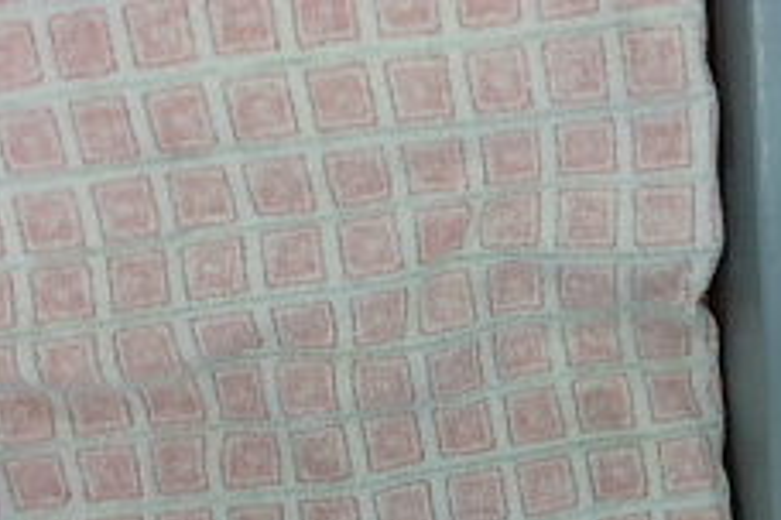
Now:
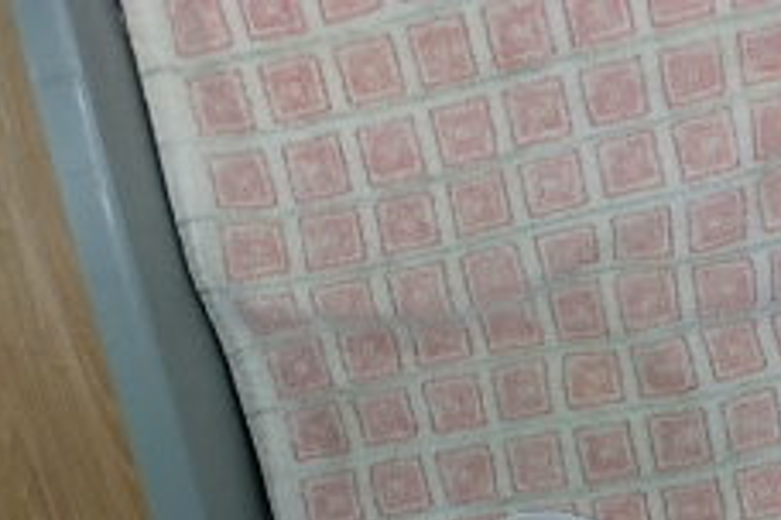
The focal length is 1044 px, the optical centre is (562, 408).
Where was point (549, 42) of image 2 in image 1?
[212, 134]
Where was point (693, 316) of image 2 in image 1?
[351, 407]
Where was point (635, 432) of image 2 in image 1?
[288, 515]
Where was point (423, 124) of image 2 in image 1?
[83, 198]
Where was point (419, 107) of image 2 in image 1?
[80, 181]
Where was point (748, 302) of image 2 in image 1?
[406, 398]
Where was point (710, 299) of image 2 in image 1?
[367, 392]
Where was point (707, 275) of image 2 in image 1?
[364, 370]
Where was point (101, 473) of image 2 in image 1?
out of view
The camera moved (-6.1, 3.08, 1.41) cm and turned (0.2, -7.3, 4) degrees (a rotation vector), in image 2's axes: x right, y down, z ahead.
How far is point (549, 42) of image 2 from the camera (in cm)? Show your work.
Match in image 1: (212, 134)
Lens distortion: small
Without the rotation = (212, 134) rotated by (-0.2, 7.3, -4) degrees = (338, 167)
Shift in x = 338 - 549 = -211 px
Pixels from centre = 338 - 562 = -224 px
Depth = (focal length * move right - pixels from centre * move ahead) / shift = (1044 * (-6.1) - (-224) * 1.41) / (-211) = (-6368.4 - (-315.84)) / (-211) = -6052.56 / (-211) = 28.7 cm
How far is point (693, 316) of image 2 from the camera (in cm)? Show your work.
Match in image 1: (351, 407)
Lens distortion: small
Without the rotation = (351, 407) rotated by (-0.2, 7.3, -4) degrees = (487, 421)
Shift in x = 487 - 693 = -206 px
Pixels from centre = 487 - 562 = -75 px
Depth = (focal length * move right - pixels from centre * move ahead) / shift = (1044 * (-6.1) - (-75) * 1.41) / (-206) = (-6368.4 - (-105.75)) / (-206) = -6262.65 / (-206) = 30.4 cm
